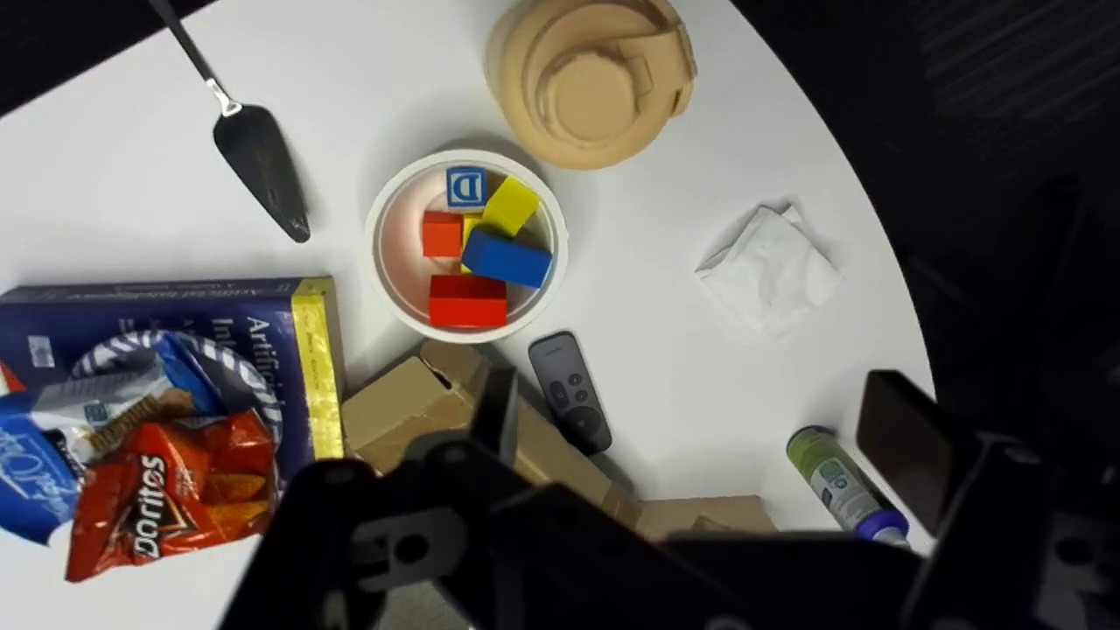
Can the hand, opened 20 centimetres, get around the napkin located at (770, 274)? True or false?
true
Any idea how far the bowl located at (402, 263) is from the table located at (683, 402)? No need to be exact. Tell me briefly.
Approximately 32 centimetres.
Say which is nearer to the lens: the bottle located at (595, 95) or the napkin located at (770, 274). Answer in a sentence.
It's the bottle.
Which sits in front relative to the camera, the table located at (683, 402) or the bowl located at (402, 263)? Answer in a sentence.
The bowl is closest.
